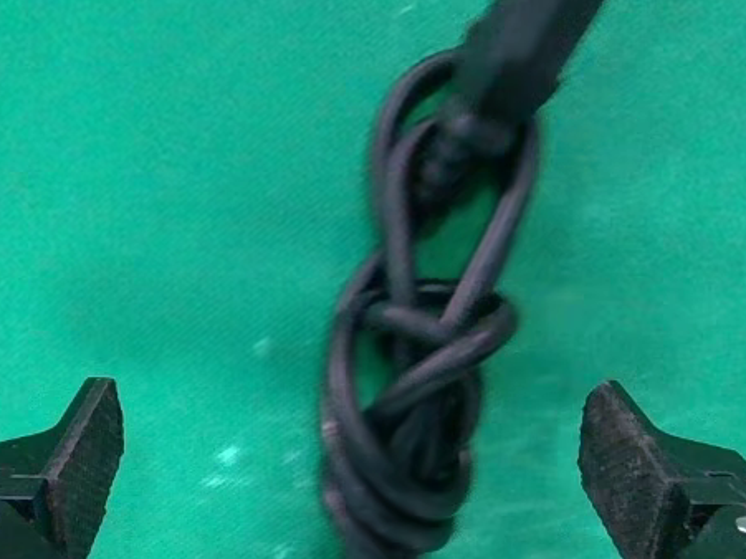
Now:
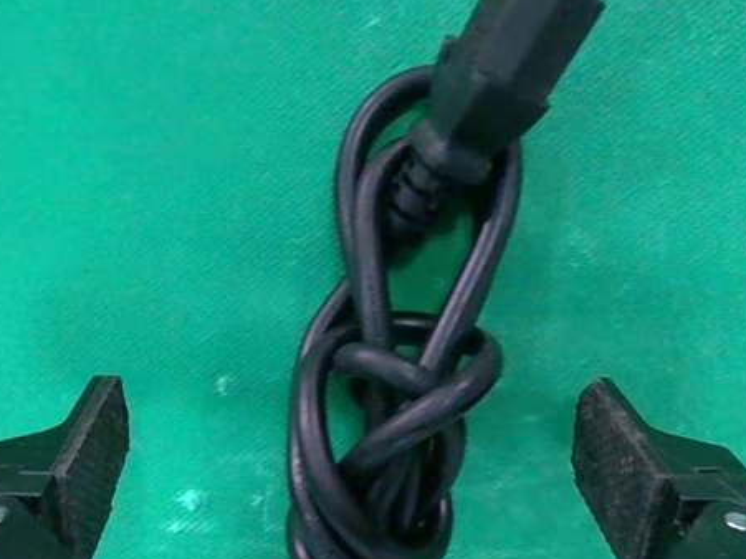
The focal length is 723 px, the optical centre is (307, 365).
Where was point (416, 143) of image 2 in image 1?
[443, 118]
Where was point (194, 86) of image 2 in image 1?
[235, 68]
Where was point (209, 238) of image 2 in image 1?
[247, 211]
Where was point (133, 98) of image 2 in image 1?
[177, 79]
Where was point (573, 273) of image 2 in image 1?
[589, 245]
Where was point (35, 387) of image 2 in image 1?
[82, 352]
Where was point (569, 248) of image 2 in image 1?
[586, 221]
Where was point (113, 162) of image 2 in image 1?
[158, 140]
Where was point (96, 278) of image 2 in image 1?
[141, 249]
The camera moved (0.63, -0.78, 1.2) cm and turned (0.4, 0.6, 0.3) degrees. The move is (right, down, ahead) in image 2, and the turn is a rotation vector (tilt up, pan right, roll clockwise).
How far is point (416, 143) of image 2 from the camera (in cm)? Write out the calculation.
Match in image 1: (443, 118)
Lens distortion: small
Corrected for the turn = (443, 118) rotated by (-0.4, -0.6, -0.3) degrees = (434, 123)
Parallax in y = 123 − 143 = -20 px
Pixels from centre = 123 − 365 = -242 px
Depth = (focal length × move down − pixels from centre × move ahead) ÷ parallax = (723 × (-0.78) − (-242) × 1.2) ÷ (-20) = (-563.94 − (-290.4)) ÷ (-20) = -273.54 ÷ (-20) = 13.7 cm
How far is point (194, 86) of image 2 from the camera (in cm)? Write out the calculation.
Match in image 1: (235, 68)
Lens distortion: small
Corrected for the turn = (235, 68) rotated by (-0.4, -0.6, -0.3) degrees = (226, 74)
Parallax in x = 226 − 194 = 32 px
Pixels from centre = 226 − 307 = -81 px
Depth = (focal length × move right − pixels from centre × move ahead) ÷ parallax = (723 × 0.63 − (-81) × 1.2) ÷ 32 = (455.49 − (-97.2)) ÷ 32 = 552.69 ÷ 32 = 17.3 cm
